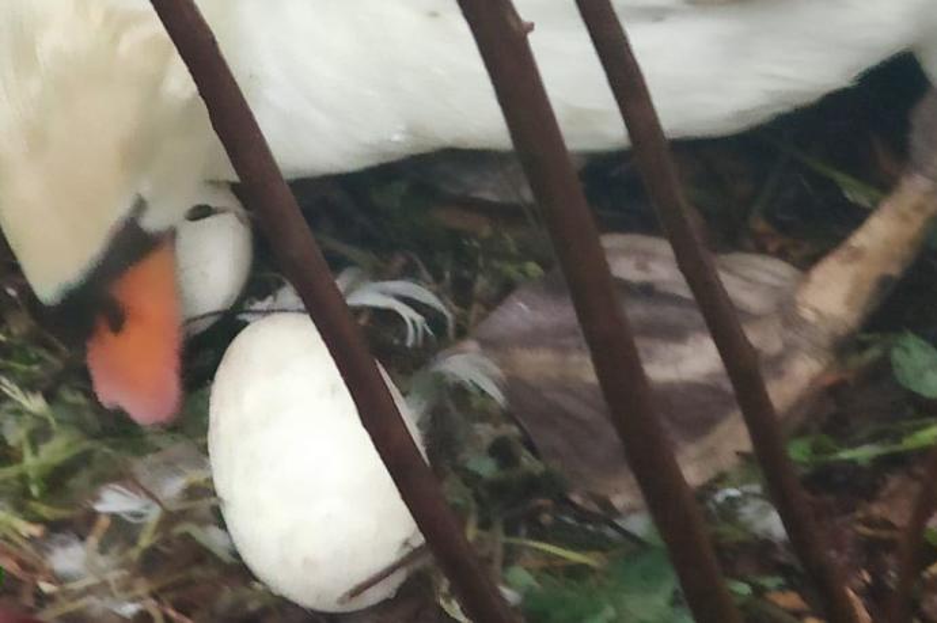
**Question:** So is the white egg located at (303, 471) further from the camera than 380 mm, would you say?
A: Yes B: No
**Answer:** A: Yes

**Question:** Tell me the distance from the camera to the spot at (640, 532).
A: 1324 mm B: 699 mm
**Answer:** B: 699 mm

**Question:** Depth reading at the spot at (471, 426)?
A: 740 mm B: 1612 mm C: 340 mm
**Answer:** A: 740 mm

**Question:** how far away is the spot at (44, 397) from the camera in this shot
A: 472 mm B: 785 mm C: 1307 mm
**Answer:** B: 785 mm

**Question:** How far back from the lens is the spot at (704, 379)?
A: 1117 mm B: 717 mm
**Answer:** B: 717 mm

